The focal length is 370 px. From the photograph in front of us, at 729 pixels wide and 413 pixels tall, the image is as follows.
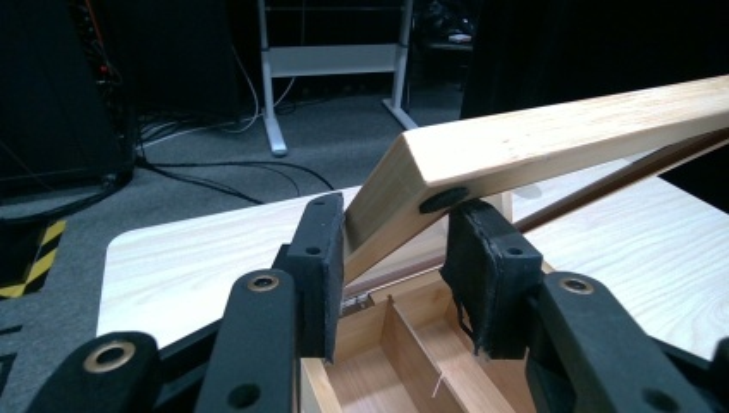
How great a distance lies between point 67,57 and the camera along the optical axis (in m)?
1.194

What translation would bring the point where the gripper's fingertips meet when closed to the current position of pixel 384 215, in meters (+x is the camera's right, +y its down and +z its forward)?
(-0.005, -0.005, -0.023)

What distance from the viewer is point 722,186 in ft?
3.009

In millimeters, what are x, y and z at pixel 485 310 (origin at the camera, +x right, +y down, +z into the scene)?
(25, 22, 78)

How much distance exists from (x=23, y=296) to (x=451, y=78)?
239.5cm

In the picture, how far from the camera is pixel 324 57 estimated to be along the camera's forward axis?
6.351 feet

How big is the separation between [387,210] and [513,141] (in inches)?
1.25

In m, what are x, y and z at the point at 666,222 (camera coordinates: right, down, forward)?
(0.419, 0.022, 0.515)

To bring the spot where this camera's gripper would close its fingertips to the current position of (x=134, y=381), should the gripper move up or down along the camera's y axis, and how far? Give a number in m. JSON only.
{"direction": "down", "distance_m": 0.017}

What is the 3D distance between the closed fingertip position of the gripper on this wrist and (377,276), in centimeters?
19.7

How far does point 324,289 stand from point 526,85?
1.726 m

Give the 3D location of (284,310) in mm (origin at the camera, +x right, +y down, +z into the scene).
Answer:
(-14, 18, 63)

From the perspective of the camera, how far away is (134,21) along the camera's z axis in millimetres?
1611

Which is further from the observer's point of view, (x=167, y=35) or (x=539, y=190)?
(x=167, y=35)

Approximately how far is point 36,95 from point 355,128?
4.325ft

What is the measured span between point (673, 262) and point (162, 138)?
1977 millimetres

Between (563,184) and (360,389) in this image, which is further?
(563,184)

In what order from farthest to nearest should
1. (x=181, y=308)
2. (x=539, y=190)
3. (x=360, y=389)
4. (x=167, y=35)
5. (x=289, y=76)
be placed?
1. (x=289, y=76)
2. (x=167, y=35)
3. (x=539, y=190)
4. (x=181, y=308)
5. (x=360, y=389)

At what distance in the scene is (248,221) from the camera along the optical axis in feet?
1.513

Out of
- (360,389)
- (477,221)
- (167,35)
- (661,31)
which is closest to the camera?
(477,221)

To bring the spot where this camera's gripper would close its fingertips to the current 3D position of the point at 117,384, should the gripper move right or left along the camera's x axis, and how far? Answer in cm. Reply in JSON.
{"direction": "left", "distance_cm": 4.3}

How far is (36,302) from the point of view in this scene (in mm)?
1050

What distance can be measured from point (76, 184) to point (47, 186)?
8.7cm

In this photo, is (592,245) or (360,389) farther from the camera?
(592,245)

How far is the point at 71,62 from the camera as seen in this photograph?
3.945ft

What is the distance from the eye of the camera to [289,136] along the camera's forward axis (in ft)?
6.307

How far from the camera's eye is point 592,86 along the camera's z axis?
1.331 meters
